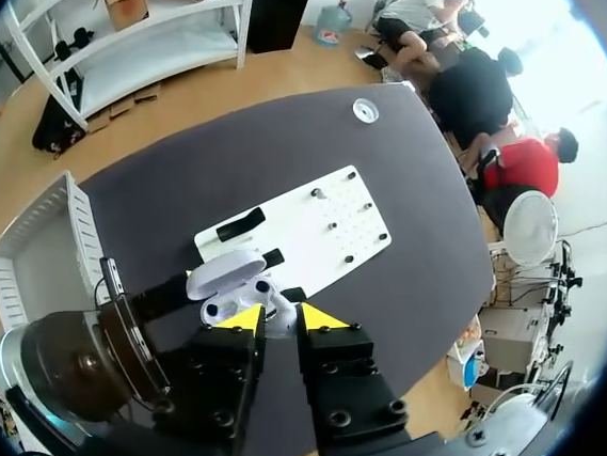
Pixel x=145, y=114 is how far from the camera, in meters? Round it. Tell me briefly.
Estimated at 0.99 m.
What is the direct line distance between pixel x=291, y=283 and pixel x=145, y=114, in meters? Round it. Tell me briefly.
roughly 1.37 m
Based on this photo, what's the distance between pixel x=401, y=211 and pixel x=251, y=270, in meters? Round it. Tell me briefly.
Roughly 0.38 m in a straight line.
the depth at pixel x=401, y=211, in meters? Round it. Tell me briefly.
0.42 m, roughly.
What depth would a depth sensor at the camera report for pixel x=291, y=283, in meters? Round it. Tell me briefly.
Close to 0.33 m.
